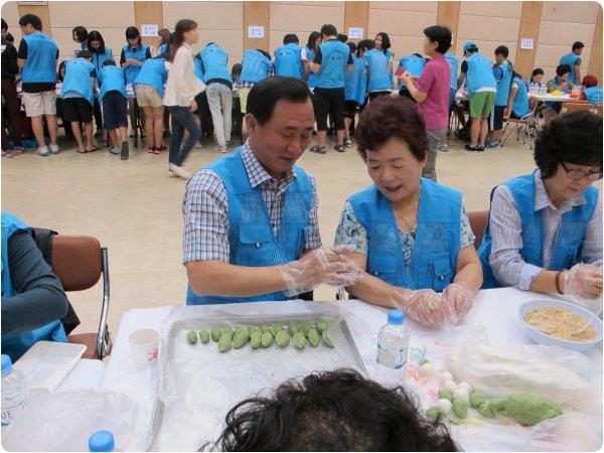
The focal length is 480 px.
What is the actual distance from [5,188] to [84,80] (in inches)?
67.6

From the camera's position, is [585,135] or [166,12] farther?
[166,12]

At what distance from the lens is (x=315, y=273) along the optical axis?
1464 mm

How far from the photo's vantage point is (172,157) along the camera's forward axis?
5301mm

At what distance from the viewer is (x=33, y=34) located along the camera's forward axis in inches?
219

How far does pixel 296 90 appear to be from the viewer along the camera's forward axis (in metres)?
1.50

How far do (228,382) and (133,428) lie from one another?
9.8 inches

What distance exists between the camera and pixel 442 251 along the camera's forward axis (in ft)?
5.55

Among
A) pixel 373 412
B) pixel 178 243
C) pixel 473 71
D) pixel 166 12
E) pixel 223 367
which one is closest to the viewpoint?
pixel 373 412

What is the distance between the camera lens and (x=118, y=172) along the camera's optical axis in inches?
211

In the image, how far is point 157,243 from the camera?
3.62 metres

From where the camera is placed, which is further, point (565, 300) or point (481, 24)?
point (481, 24)

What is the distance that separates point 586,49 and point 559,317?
38.6 ft

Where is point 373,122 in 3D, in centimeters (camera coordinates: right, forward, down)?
(24, 157, -34)

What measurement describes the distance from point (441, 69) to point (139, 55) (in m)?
4.47

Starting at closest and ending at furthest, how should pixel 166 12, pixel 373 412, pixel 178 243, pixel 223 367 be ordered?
1. pixel 373 412
2. pixel 223 367
3. pixel 178 243
4. pixel 166 12

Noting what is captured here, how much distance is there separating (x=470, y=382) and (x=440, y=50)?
156 inches

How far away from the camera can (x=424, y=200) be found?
169 cm

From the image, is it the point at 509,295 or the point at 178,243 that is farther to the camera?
the point at 178,243

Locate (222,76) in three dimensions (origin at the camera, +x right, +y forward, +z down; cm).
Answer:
(-100, 604, -190)

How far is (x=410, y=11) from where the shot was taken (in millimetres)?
9844

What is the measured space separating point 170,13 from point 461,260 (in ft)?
29.1

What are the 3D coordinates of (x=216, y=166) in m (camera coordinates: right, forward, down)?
(-0.28, 1.58, -0.20)
